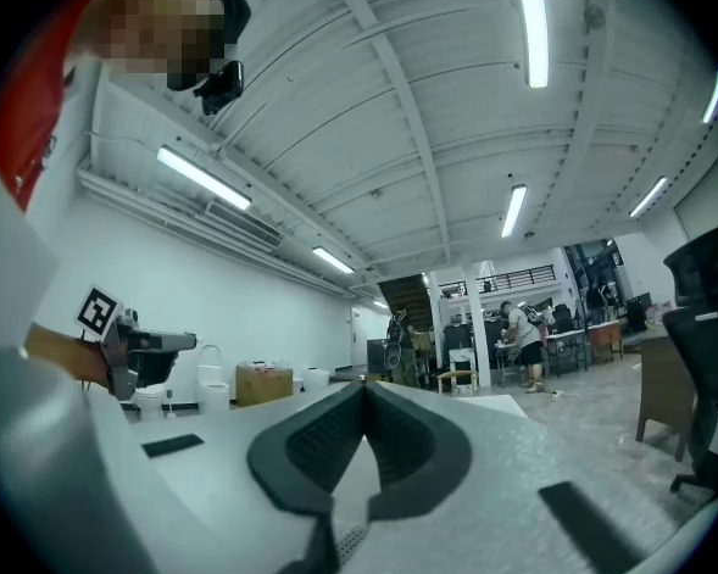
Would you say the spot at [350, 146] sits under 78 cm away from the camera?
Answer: no
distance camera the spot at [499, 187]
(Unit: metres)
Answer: 1.98 m.
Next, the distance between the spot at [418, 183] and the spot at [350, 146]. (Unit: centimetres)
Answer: The distance is about 98 cm.
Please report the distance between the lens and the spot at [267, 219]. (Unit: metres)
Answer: I'd estimate 2.56 m.
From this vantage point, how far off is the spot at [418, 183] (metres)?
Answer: The camera is 2.11 m from the spot at [418, 183].
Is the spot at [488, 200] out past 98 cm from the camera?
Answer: yes
